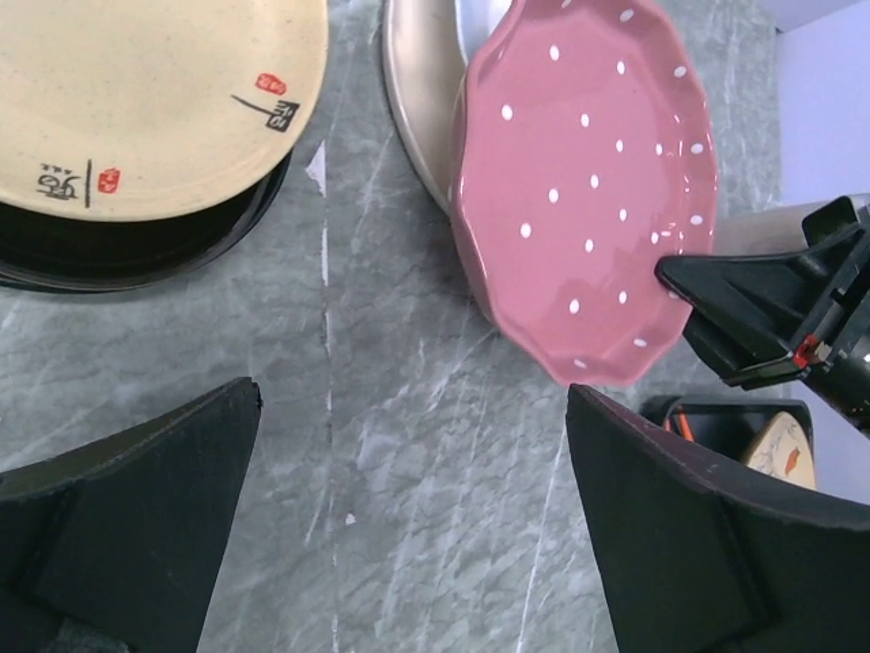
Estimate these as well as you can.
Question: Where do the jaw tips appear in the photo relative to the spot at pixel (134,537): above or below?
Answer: above

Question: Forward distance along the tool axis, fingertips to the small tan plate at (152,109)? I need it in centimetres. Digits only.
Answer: 8.8

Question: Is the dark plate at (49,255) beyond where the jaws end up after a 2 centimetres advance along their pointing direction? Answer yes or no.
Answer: yes

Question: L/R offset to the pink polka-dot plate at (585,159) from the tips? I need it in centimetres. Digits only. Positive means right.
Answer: +7.9

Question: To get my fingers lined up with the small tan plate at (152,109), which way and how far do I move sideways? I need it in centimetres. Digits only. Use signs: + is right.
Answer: -9.0

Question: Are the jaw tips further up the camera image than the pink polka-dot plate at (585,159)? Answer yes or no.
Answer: no

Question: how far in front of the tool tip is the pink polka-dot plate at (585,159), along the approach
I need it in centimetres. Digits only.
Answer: 15.0

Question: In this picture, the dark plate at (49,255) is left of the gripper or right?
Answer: left

